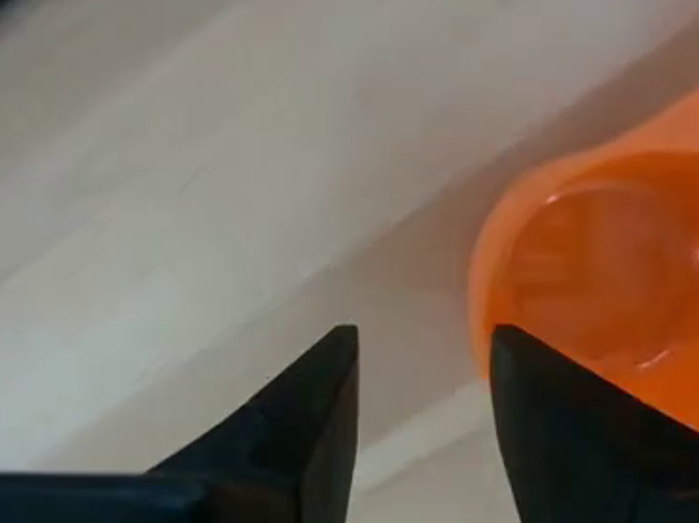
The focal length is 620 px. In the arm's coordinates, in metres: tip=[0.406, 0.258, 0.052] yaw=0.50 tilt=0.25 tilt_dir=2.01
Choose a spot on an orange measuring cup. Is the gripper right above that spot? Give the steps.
Orange measuring cup: pixel (665, 254)
Going straight down, the gripper lands at: (402, 297)
Error right in the picture ≈ 0.065 m
Error up in the picture ≈ 0.011 m
Picture right, in the arm's axes = (cos(yaw), sin(yaw)) = (cos(0.50), sin(0.50)) = (0.878, 0.479)
Picture up, in the arm's axes = (-sin(yaw), cos(yaw)) = (-0.479, 0.878)
Move = error right × picture right + error up × picture up = 0.065 × (0.878, 0.479) + 0.011 × (-0.479, 0.878) = (0.052, 0.041) m
New position = tip + move = (0.406, 0.258) + (0.052, 0.041) = (0.458, 0.299) m
Length of the move = √(0.052² + 0.041²) = 0.066 m
Lined up (within 0.02 m)? 0.066 ≥ 0.02, so no
